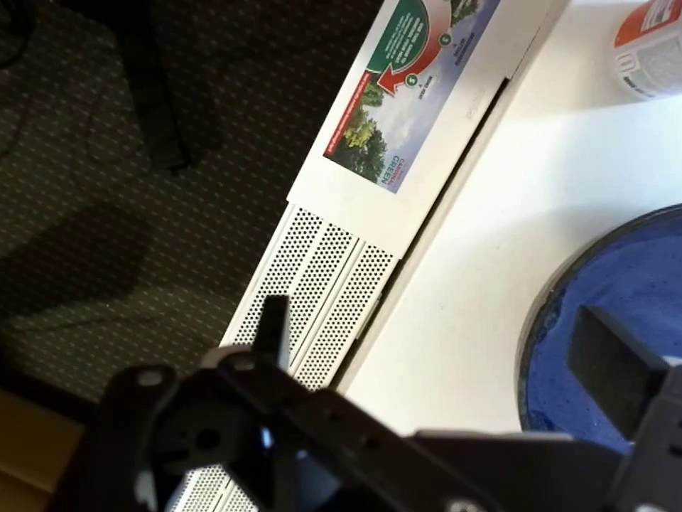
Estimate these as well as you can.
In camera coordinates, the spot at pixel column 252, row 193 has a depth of forty-four inches.
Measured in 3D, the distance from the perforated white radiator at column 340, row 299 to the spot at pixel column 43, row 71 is thirty-nine inches.
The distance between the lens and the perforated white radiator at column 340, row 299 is nineteen inches.
